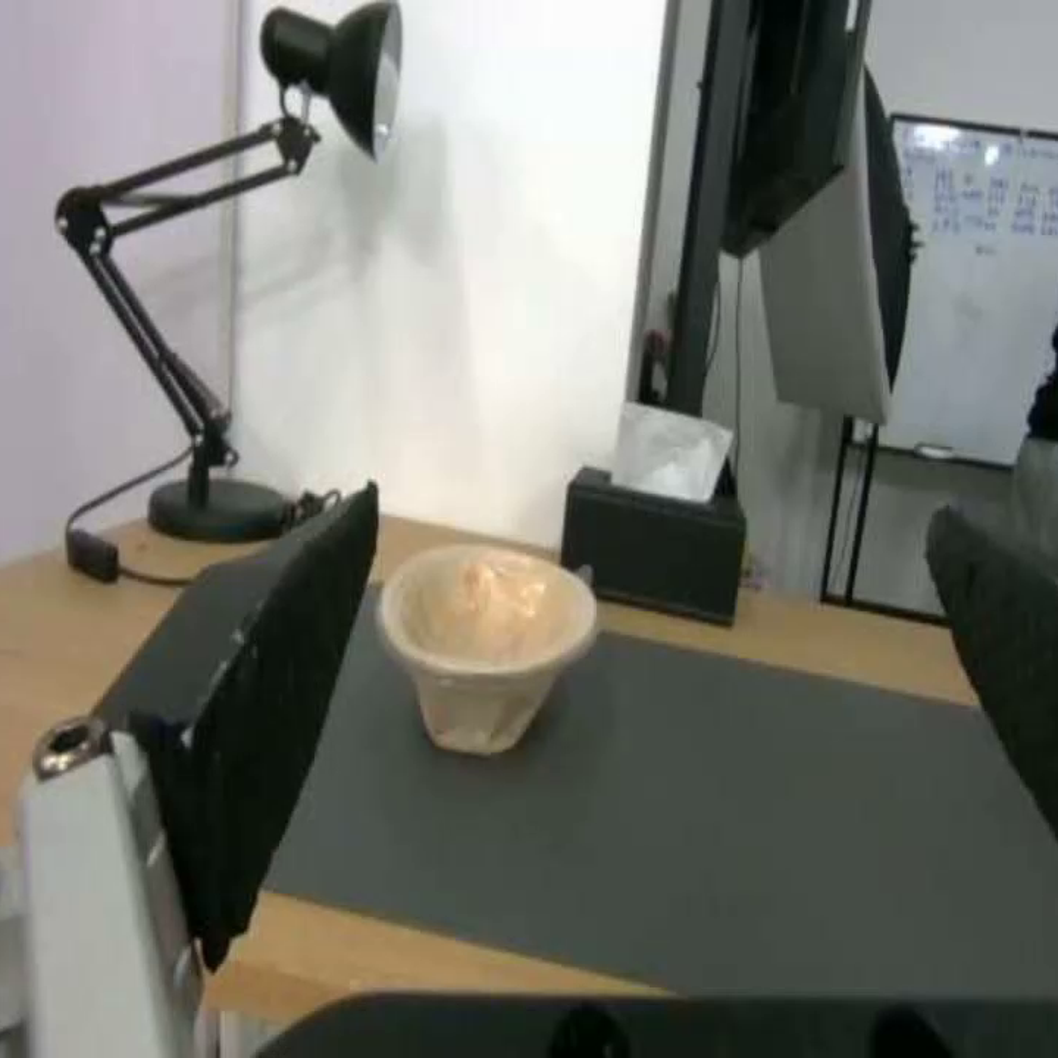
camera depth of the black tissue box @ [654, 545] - 77 cm
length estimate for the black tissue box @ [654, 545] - 19 cm
